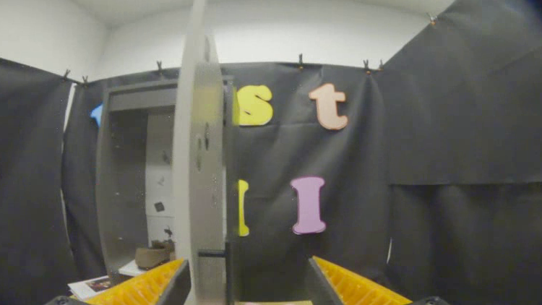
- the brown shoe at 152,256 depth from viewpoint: 59.1 centimeters
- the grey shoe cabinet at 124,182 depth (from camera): 67.0 centimeters
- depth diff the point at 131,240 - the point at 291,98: -51.1 centimeters
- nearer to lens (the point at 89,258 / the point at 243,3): The point at 89,258
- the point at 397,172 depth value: 101.2 centimeters
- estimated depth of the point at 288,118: 114.0 centimeters
